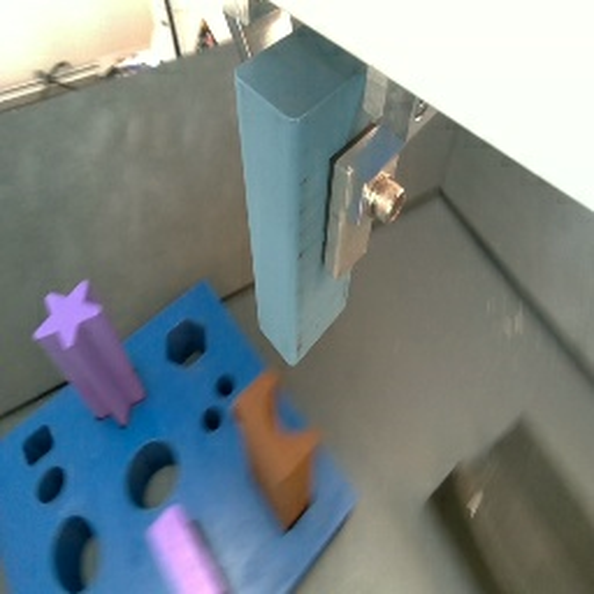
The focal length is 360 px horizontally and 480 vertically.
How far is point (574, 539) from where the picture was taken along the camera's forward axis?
30.8 centimetres

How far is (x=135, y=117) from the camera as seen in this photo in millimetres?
385

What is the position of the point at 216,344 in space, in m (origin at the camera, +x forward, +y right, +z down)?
(0.361, -0.072, 0.034)

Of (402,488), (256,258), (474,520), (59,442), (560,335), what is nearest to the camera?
(256,258)

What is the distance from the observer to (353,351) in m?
0.415

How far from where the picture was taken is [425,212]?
0.519 m

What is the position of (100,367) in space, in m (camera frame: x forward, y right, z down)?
(0.279, -0.146, 0.040)

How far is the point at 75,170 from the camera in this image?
1.217 ft

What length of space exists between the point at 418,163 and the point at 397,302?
0.530 feet

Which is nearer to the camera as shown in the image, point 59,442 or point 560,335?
point 59,442

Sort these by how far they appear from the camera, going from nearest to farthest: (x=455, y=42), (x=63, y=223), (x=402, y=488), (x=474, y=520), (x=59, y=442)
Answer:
(x=455, y=42) → (x=474, y=520) → (x=59, y=442) → (x=402, y=488) → (x=63, y=223)

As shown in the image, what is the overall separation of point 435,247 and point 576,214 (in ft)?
0.505

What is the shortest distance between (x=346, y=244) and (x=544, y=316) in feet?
1.327

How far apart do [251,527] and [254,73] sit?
0.257m

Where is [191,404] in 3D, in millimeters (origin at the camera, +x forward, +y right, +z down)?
(332, -90, 72)

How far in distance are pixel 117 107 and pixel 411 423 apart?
39.5 centimetres

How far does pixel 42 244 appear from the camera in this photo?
368 mm

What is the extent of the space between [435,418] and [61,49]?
2.698 ft

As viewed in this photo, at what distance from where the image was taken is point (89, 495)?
11.66 inches

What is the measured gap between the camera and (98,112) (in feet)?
1.223

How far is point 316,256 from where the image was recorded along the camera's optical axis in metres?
0.147

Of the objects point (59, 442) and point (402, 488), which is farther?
point (402, 488)

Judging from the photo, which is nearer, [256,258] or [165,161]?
[256,258]
